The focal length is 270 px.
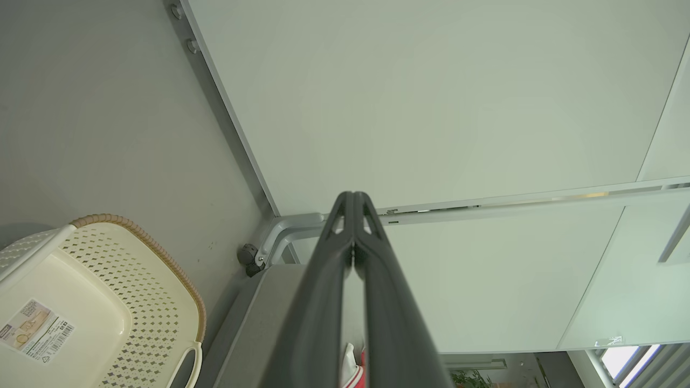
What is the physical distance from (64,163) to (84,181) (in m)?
0.042

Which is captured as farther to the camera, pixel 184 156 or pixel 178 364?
pixel 184 156

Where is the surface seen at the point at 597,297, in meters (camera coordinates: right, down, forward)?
(1.046, 0.469, 1.054)

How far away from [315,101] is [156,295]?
1.820ft

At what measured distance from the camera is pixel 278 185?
888 millimetres

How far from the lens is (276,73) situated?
684mm

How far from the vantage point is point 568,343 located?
4.165ft

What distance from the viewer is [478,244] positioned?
95.4cm

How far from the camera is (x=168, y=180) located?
0.603m

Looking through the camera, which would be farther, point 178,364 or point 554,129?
point 554,129

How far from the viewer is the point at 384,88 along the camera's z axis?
0.680 meters

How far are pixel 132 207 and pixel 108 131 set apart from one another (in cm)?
14.9

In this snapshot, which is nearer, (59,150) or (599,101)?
(59,150)

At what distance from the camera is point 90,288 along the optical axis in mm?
410

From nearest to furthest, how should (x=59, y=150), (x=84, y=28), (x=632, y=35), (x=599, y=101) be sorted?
(x=59, y=150)
(x=84, y=28)
(x=632, y=35)
(x=599, y=101)

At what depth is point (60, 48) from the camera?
40.9 centimetres

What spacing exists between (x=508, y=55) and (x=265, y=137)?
66.3 centimetres

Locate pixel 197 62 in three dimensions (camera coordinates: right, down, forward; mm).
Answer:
(-417, -345, 730)

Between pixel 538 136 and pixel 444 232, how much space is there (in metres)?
0.414

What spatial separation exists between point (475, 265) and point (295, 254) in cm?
70.5

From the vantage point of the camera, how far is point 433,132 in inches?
28.95

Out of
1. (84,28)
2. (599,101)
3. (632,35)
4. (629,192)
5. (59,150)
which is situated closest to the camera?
(59,150)

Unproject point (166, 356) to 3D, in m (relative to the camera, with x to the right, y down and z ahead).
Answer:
(-0.305, 0.291, 0.433)
